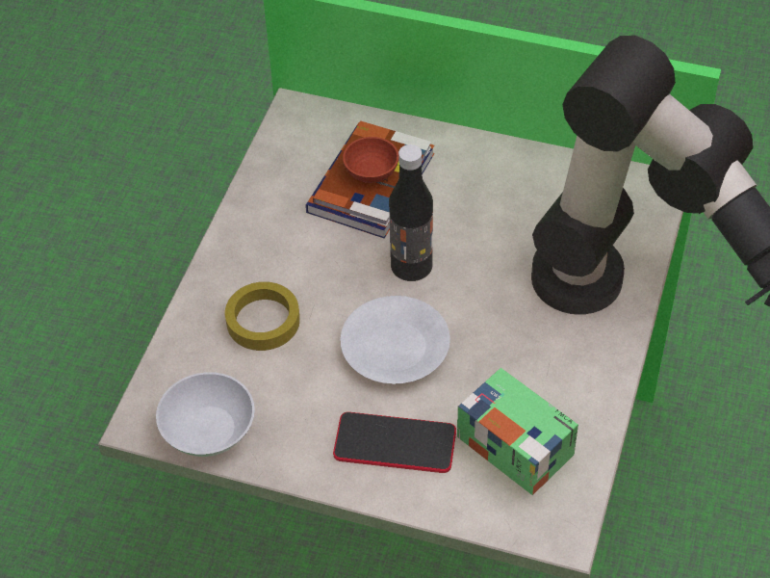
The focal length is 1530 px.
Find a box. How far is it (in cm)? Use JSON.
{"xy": [516, 431], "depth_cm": 192.3}
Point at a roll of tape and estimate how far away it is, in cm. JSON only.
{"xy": [267, 337], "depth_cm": 208.4}
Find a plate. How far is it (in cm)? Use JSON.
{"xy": [395, 339], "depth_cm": 210.2}
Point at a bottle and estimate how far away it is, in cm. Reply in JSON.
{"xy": [411, 220], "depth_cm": 206.8}
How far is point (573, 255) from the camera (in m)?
2.04
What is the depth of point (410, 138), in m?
2.30
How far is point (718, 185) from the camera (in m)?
1.93
